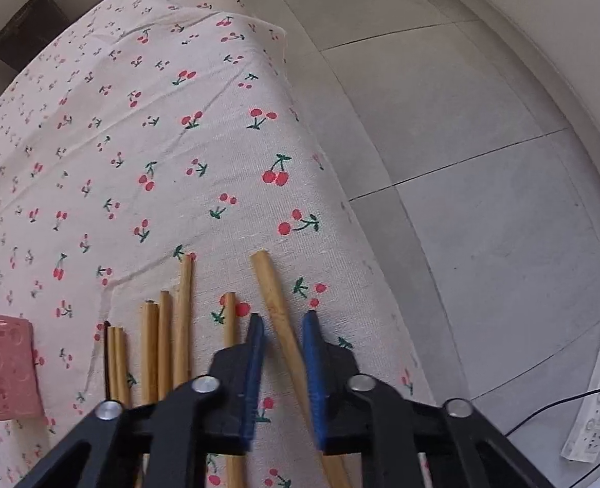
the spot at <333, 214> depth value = 5.5 inches.
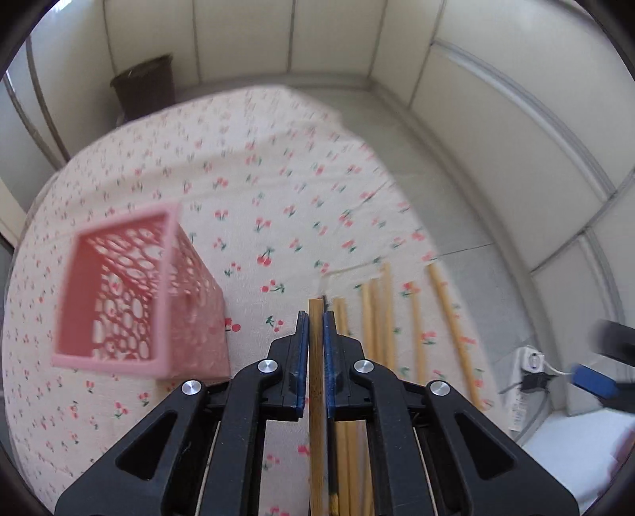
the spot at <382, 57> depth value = 31.2 inches.
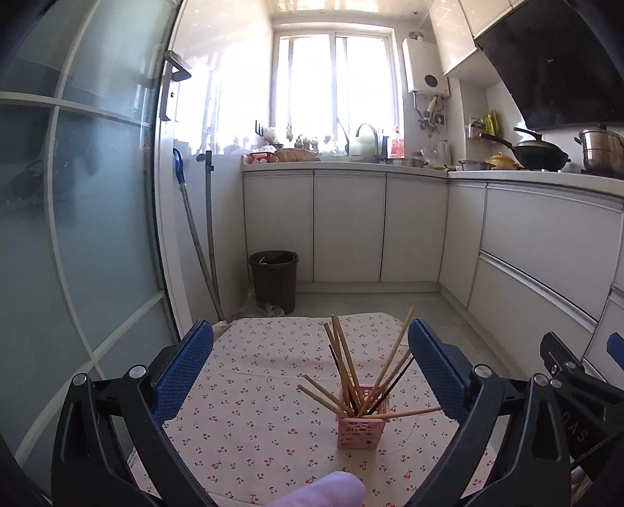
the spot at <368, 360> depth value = 20.2 inches.
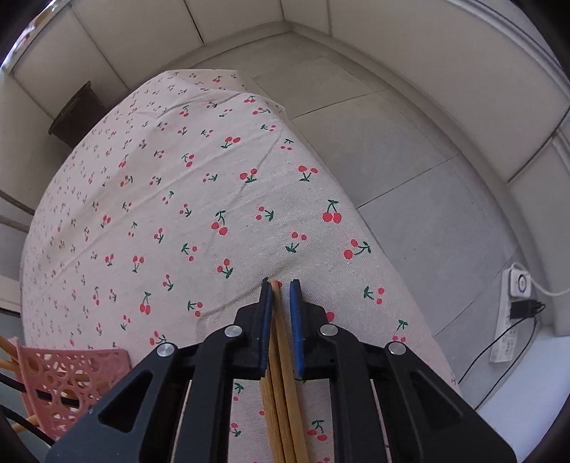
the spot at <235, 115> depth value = 7.3 inches.
